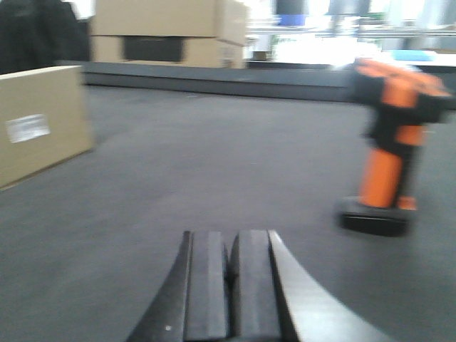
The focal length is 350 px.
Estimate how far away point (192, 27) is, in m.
1.22
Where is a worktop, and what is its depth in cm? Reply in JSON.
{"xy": [214, 163], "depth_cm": 59.8}
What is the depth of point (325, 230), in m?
0.40
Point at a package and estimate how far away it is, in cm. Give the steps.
Location: (40, 125)
Edges: (32, 70), (47, 167)
Size in pixels = √((47 - 32)² + (167 - 70)²) = 98 px
True size ≈ 14.7 cm
Depth = focal length × true size / size in pixels = 350 × 14.7 / 98 = 52.5 cm
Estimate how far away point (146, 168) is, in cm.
57.2
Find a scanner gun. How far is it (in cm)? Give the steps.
Location: (387, 142)
Edges: (378, 234), (407, 67)
Size in pixels = √((407 - 378)² + (234 - 67)²) = 169 px
True size ≈ 18.0 cm
Depth = focal length × true size / size in pixels = 350 × 18.0 / 169 = 37.3 cm
